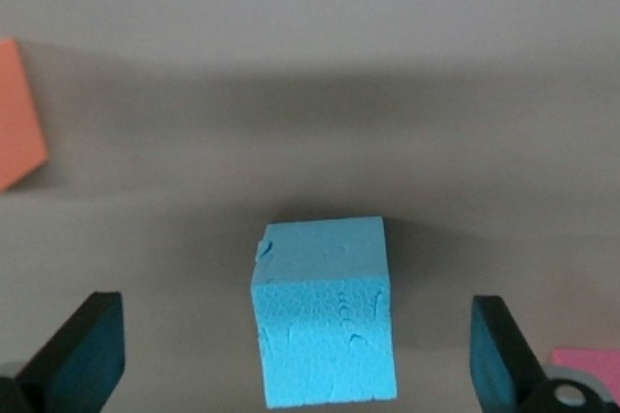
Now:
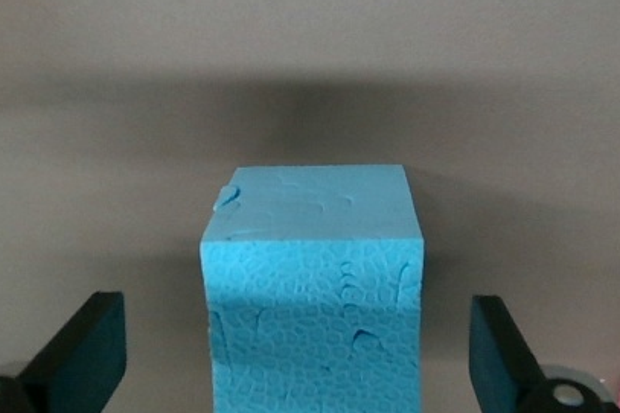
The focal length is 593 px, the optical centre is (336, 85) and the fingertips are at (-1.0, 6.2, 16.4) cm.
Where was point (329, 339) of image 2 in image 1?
[334, 340]
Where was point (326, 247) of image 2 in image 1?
[329, 284]
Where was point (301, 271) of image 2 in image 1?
[314, 300]
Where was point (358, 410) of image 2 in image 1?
[356, 385]
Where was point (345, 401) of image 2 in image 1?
[347, 379]
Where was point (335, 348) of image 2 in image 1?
[338, 346]
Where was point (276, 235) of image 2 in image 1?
[297, 278]
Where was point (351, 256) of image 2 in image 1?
[344, 289]
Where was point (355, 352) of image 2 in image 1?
[351, 348]
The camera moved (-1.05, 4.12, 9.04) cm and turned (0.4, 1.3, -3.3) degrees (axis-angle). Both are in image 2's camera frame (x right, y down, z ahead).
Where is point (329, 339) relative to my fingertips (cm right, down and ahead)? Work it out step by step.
Same point in image 1: (334, 340)
Lens distortion: small
With the camera's turn undone = (334, 340) rotated by (-0.4, -1.3, 3.3) degrees = (306, 344)
Parallax in x = 306 - 329 = -23 px
Pixels from centre = 306 - 336 = -30 px
Depth = (focal length * move right - pixels from centre * move ahead) / parallax = (593 * (-1.05) - (-30) * 9.04) / (-23) = (-622.65 - (-271.2)) / (-23) = -351.45 / (-23) = 15.3 cm
Right of the camera = (x - centre x) * depth / focal length = (329 - 336) * 15.3 / 593 = -0.2 cm
Down from the camera = (y - centre y) * depth / focal length = (339 - 85) * 15.3 / 593 = 6.6 cm
From the fingertips = (right, down, depth) - fingertips = (-0.2, 6.6, 15.3) - (-1.0, 6.2, 16.4) = (0.8, 0.4, -1.1) cm
Between the fingers? yes
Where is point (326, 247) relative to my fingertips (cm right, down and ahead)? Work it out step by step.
Same point in image 1: (329, 284)
Lens distortion: small
With the camera's turn undone = (329, 284) rotated by (-0.4, -1.3, 3.3) degrees = (304, 288)
Parallax in y = 288 - 247 = 41 px
Pixels from centre = 288 - 85 = 203 px
Depth = (focal length * move down - pixels from centre * move ahead) / parallax = (593 * 4.12 - 203 * 9.04) / 41 = (2443.16 - 1835.12) / 41 = 608.04 / 41 = 14.8 cm
Right of the camera = (x - centre x) * depth / focal length = (326 - 336) * 14.8 / 593 = -0.2 cm
Down from the camera = (y - centre y) * depth / focal length = (247 - 85) * 14.8 / 593 = 4.0 cm
From the fingertips = (right, down, depth) - fingertips = (-0.2, 4.0, 14.8) - (-1.0, 6.2, 16.4) = (0.8, -2.2, -1.6) cm
Between the fingers? no
